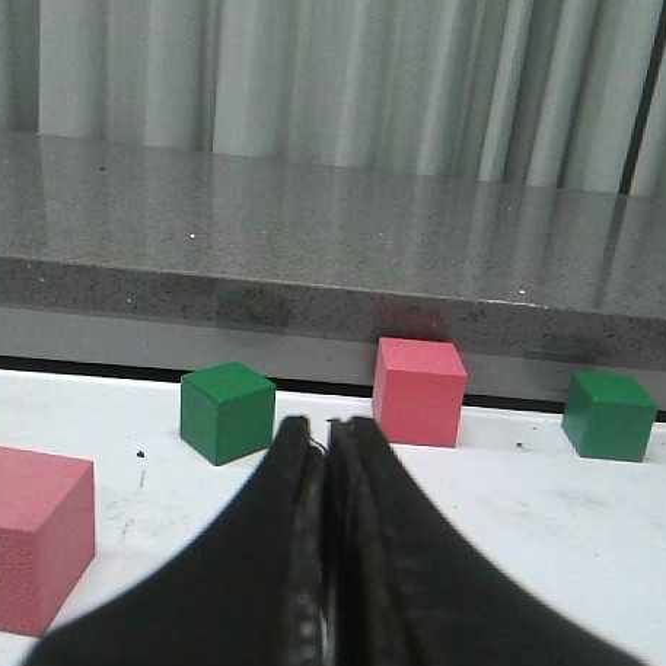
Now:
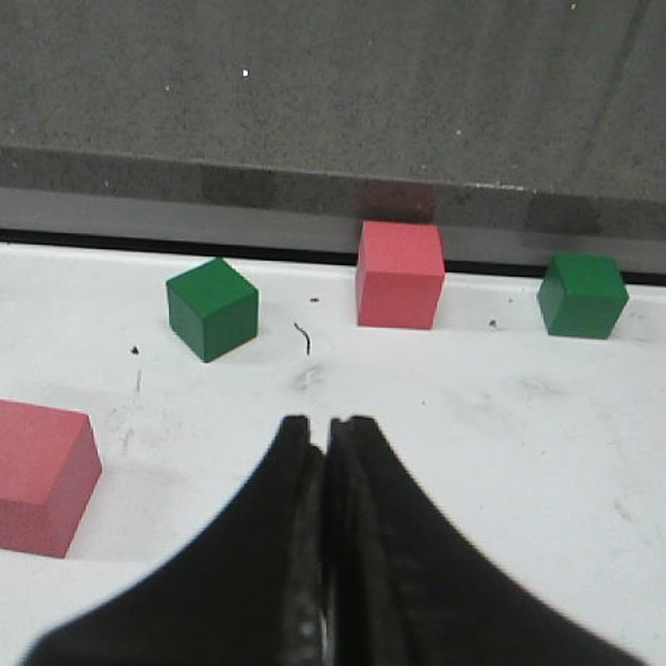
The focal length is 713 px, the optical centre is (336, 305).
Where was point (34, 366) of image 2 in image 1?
hidden
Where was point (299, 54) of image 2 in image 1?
[312, 226]
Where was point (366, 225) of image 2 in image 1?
[383, 341]
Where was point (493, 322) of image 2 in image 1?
[519, 444]
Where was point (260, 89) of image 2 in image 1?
[278, 241]
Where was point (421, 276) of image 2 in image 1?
[443, 376]
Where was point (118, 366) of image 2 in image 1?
[121, 466]
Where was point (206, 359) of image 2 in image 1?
[217, 462]
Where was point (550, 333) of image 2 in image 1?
[580, 455]
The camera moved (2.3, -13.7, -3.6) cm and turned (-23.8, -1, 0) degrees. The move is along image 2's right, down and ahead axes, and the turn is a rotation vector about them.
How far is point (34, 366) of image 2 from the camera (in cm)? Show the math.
Match in image 1: hidden, so can't triangulate
Estimated depth ≈ 50.0 cm
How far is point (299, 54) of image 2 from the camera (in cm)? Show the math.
Match in image 1: (312, 226)
Lens distortion: small
Without the rotation = (312, 226) rotated by (23.8, 1, 0) degrees = (322, -109)
Disparity in y = -109 − 54 = -163 px
Pixels from centre = -109 − 305 = -414 px
Depth = (focal length × move down − pixels from centre × move ahead) ÷ disparity = (713 × (-13.7) − (-414) × (-3.6)) ÷ (-163) = (-9768.1 − 1490.4) ÷ (-163) = -11258.5 ÷ (-163) = 69.1 cm
